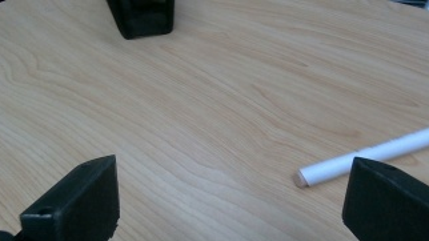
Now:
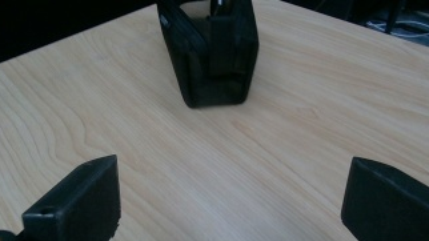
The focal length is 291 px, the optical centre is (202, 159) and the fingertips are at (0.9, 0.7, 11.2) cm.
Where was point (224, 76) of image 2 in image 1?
[148, 7]
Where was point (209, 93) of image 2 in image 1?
[140, 25]
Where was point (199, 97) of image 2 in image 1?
[132, 29]
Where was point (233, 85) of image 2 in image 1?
[159, 18]
